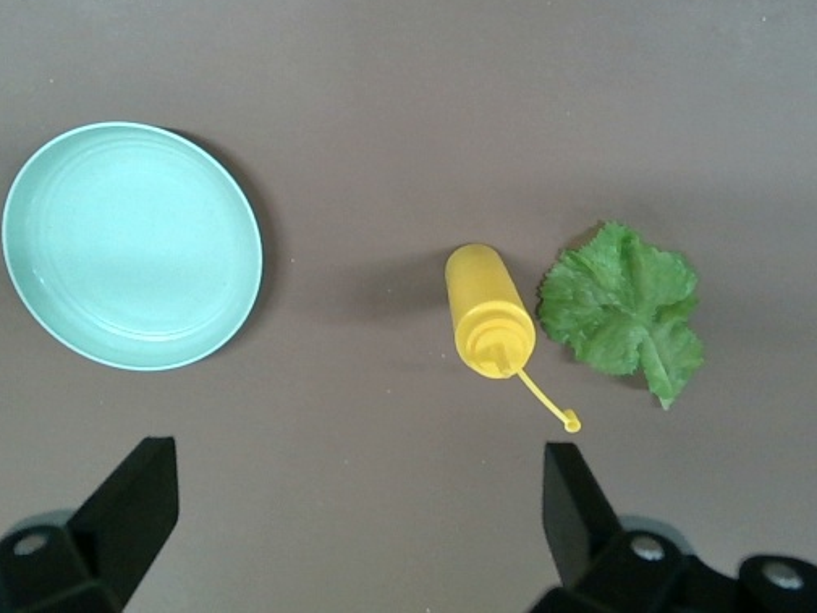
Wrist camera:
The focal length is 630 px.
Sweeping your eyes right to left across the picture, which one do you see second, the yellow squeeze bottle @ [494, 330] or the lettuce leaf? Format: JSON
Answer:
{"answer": "the yellow squeeze bottle"}
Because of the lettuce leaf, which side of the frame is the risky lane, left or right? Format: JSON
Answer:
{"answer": "right"}
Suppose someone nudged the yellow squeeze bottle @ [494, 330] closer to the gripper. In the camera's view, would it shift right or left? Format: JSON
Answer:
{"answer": "left"}
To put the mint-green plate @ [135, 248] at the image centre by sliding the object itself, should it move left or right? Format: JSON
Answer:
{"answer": "right"}
